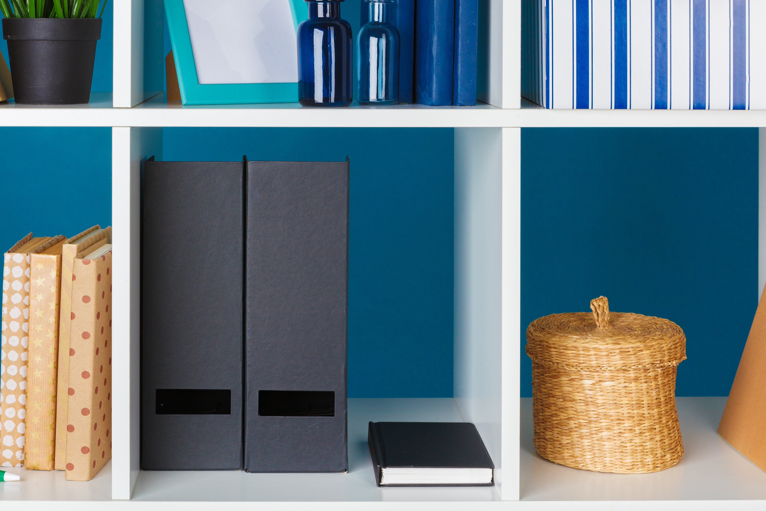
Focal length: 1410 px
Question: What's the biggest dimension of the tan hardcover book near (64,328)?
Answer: 0.25 m

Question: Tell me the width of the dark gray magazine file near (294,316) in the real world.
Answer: 0.10 m

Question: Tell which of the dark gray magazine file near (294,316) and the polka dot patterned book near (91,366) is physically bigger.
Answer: The dark gray magazine file

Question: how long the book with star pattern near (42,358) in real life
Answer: 0.23 m

